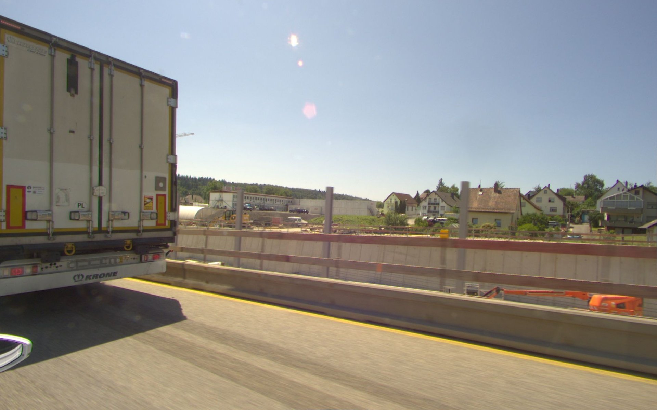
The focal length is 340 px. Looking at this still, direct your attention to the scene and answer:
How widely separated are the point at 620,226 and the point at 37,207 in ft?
302

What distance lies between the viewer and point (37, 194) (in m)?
4.30

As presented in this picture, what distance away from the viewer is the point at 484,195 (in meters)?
62.7

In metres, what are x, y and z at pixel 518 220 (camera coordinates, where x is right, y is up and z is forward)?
(29.41, -1.44, 52.17)

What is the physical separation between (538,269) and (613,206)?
2417 inches

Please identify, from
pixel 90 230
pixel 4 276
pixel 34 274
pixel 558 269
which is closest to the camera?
pixel 4 276

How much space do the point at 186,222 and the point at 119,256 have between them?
1.64 m

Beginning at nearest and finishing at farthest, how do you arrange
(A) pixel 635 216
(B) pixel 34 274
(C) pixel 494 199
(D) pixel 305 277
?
(B) pixel 34 274, (D) pixel 305 277, (C) pixel 494 199, (A) pixel 635 216

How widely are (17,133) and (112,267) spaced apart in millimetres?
2226

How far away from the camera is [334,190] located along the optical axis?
1319 cm

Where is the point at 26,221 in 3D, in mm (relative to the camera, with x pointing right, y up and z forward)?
(-3785, -119, 4205)

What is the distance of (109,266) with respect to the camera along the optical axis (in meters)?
5.20

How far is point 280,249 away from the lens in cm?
4199

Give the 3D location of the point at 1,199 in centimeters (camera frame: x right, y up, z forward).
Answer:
(-392, 13, 402)

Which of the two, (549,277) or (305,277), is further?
(305,277)

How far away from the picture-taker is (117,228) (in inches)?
202

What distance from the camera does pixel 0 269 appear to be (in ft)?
13.3

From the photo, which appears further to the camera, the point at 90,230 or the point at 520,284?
the point at 520,284

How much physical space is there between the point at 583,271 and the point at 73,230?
3149 cm

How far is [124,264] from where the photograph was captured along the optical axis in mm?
5384

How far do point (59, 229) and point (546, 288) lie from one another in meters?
30.9

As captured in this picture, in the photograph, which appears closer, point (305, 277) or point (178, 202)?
point (178, 202)

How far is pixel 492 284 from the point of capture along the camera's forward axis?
28702 mm
